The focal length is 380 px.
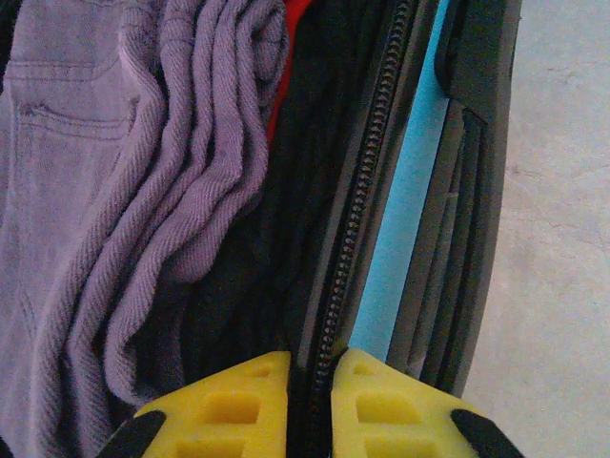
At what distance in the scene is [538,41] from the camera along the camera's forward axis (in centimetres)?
16.0

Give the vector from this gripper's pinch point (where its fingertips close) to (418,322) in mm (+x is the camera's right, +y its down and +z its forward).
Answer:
(32, -9, 13)

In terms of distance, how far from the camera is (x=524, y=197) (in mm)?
151

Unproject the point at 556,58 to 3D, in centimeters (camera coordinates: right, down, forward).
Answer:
(10.7, -7.2, 15.5)

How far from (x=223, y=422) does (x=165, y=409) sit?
0.040 feet

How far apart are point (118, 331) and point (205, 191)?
0.155ft

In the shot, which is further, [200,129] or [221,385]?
[200,129]

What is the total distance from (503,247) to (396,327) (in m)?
0.08

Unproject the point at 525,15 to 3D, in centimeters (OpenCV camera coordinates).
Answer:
(10.0, -9.5, 16.5)

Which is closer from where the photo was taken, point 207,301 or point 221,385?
point 221,385

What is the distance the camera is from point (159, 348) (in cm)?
12.0

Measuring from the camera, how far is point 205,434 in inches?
2.29

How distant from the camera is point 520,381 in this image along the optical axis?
0.14 meters

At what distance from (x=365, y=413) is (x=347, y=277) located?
0.03 metres

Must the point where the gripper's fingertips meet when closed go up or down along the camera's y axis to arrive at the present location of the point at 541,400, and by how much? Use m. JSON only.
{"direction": "down", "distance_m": 0.027}

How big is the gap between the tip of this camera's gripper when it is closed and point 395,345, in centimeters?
2.8

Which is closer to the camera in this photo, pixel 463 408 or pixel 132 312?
pixel 463 408

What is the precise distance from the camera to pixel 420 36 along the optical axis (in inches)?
3.19

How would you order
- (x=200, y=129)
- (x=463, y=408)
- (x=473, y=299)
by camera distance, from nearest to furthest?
1. (x=463, y=408)
2. (x=473, y=299)
3. (x=200, y=129)

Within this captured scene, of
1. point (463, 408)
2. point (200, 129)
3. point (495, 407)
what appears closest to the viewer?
point (463, 408)

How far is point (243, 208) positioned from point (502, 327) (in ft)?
0.36

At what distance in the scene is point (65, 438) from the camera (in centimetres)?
10.4

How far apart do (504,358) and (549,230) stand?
0.173 feet

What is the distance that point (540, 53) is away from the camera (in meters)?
0.16

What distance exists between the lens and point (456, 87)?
0.09m

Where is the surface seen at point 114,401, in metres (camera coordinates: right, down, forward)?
(-0.055, 0.050, 0.109)

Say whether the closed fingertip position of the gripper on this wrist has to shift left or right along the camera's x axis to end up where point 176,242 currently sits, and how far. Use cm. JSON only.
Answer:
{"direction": "left", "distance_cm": 3.8}
